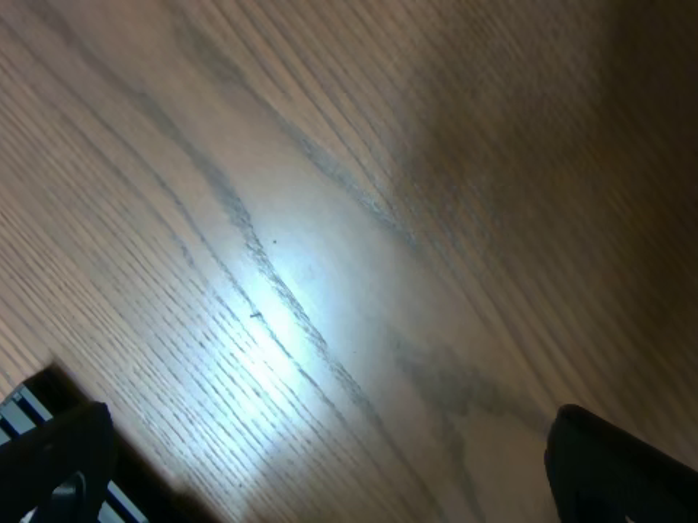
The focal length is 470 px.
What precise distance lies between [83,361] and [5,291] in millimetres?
60

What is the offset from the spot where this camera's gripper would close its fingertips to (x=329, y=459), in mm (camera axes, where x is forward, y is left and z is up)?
(157, 5, -72)

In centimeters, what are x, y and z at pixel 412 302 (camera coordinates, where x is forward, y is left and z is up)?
(23.1, -3.0, -2.0)

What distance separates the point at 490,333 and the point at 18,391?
0.250 m

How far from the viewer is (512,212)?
0.716ft

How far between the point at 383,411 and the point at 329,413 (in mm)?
28

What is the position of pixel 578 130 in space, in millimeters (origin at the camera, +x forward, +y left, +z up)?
(209, -99, 57)

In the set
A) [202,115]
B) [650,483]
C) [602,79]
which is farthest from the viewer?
[202,115]

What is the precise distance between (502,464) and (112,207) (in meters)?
0.239

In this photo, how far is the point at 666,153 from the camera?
0.207 meters

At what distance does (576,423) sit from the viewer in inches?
3.45

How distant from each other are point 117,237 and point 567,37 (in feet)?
0.763

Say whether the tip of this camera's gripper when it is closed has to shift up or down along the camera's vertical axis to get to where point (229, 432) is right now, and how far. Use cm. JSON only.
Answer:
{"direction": "down", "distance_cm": 6.0}

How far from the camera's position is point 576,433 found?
0.286ft

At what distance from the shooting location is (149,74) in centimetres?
22.4

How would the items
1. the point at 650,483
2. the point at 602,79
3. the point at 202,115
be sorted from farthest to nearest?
the point at 202,115 → the point at 602,79 → the point at 650,483

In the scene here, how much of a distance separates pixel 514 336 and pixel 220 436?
0.164 metres

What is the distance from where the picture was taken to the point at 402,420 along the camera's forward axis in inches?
9.56

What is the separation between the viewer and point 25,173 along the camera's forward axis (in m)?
0.241

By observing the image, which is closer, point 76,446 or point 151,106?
point 76,446

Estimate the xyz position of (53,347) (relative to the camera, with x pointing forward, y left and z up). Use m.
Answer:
(0.258, 0.168, -0.049)

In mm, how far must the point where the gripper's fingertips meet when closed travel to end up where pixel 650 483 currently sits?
55

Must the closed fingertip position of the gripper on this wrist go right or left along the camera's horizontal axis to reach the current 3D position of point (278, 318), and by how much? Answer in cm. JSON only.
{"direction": "left", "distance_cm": 3.1}

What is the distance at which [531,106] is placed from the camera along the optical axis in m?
0.209

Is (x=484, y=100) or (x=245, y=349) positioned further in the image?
(x=245, y=349)

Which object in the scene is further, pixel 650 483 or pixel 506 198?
pixel 506 198

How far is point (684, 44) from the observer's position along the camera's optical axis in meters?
0.199
